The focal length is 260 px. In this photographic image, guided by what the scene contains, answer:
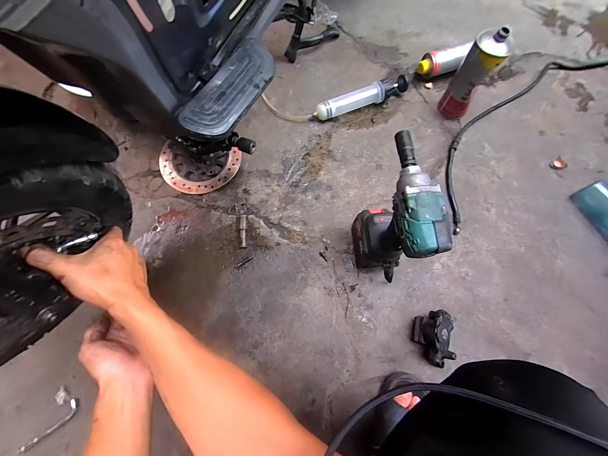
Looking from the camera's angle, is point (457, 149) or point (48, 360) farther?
point (457, 149)

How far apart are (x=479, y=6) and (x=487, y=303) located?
909mm

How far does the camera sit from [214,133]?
0.361m

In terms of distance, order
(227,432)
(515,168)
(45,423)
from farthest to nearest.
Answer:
(515,168), (45,423), (227,432)

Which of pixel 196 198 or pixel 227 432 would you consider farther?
pixel 196 198

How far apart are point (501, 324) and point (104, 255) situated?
736 mm

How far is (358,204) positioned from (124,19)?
1.754ft

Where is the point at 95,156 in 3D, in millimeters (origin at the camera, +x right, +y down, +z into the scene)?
(-269, -92, 330)

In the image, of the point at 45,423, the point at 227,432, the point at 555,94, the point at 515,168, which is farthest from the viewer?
the point at 555,94

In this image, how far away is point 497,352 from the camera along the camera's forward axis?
53.1 cm

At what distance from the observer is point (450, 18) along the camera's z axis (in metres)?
0.803

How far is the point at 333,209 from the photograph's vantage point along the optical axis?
2.106 feet

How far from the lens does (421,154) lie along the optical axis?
70.2cm

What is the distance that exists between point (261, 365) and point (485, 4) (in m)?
1.225

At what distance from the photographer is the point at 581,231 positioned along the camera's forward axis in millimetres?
591

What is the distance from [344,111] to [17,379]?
96.9cm

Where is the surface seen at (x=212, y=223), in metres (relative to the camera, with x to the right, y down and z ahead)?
(-0.226, -0.011, 0.626)

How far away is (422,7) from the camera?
31.72 inches

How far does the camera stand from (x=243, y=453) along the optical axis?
0.246 metres

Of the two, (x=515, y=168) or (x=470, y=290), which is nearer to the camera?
(x=470, y=290)

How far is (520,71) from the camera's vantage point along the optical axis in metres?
0.745

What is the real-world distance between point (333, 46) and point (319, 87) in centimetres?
15.2

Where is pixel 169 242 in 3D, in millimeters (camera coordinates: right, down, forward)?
(-324, 36, 612)
